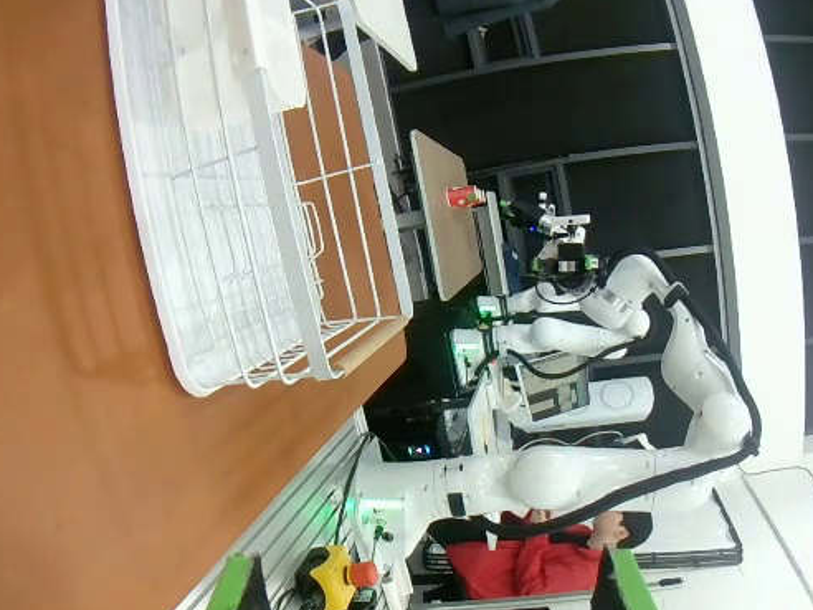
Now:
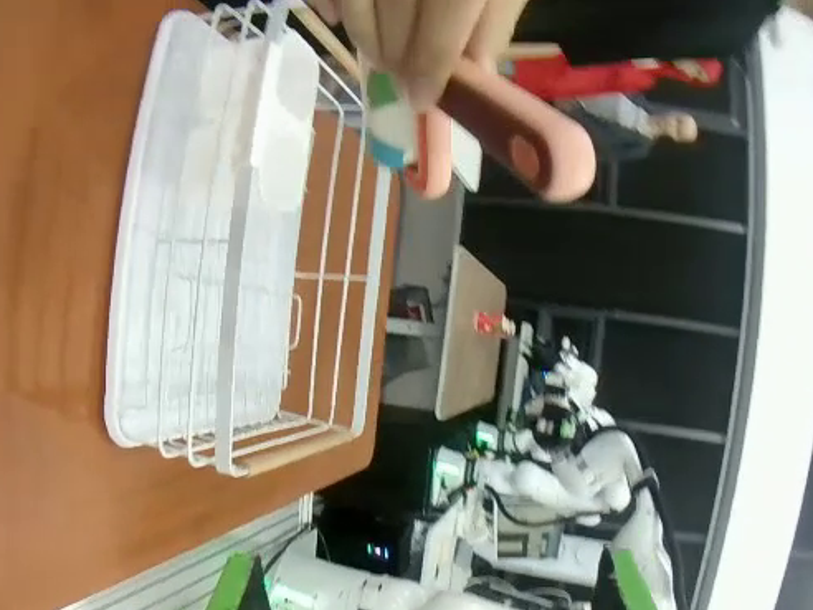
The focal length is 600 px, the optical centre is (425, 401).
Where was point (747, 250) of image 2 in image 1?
[682, 64]
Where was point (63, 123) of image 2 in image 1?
[42, 88]
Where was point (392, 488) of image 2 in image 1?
[416, 385]
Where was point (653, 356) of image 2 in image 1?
[620, 188]
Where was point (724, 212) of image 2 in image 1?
[649, 35]
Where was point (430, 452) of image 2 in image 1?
[445, 336]
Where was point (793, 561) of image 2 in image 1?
[810, 349]
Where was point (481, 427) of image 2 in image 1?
[481, 300]
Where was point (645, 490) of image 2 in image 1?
[677, 301]
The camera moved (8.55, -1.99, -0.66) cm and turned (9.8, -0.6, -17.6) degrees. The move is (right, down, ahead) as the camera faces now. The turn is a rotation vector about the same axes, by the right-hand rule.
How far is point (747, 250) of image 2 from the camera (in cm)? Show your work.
Match in image 1: (682, 64)
Lens distortion: too large to triangulate
Depth ≈ 401.2 cm
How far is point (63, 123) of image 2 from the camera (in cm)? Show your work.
Match in image 1: (42, 88)
Lens distortion: too large to triangulate
Depth ≈ 37.9 cm
